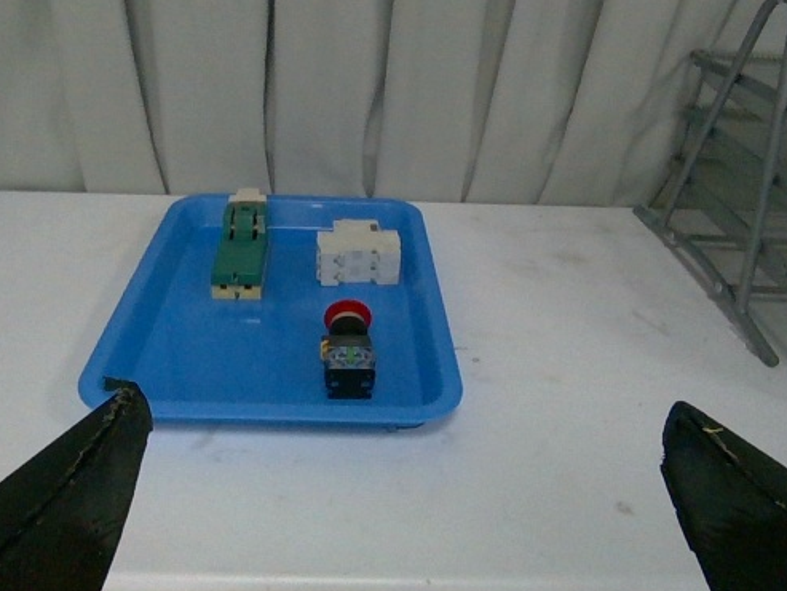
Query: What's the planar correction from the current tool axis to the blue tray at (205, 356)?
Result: Left: 11.1 cm and down: 24.2 cm.
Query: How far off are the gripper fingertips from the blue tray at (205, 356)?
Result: 41.2 cm.
